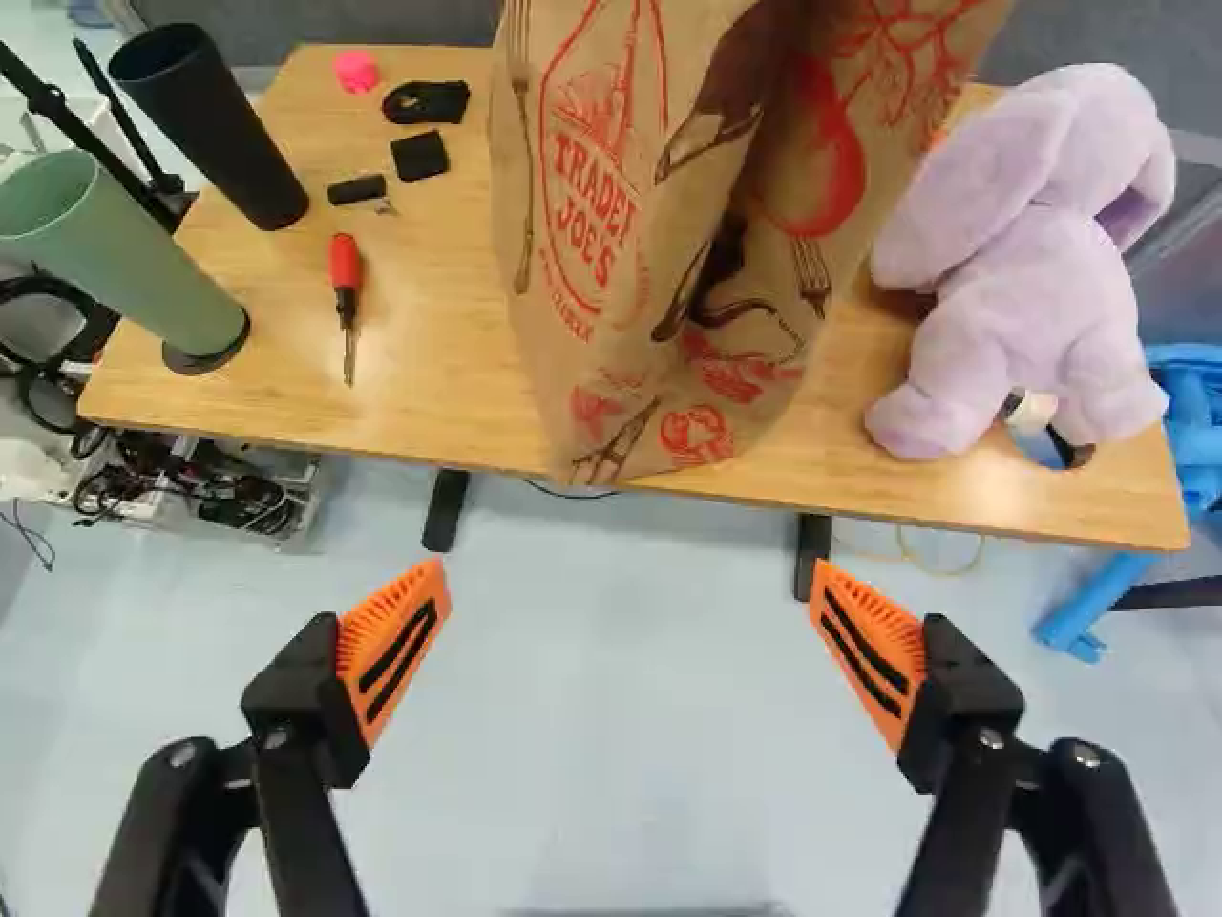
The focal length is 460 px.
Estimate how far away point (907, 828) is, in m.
0.897
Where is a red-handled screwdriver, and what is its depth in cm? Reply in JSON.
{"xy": [346, 256], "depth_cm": 46.9}
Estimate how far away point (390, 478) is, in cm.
114.8
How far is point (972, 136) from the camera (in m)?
0.330
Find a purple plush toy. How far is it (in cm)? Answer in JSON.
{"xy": [1016, 220], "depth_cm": 34.0}
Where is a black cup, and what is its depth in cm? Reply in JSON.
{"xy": [159, 52], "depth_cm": 39.3}
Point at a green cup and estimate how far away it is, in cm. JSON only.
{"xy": [128, 266], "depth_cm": 35.2}
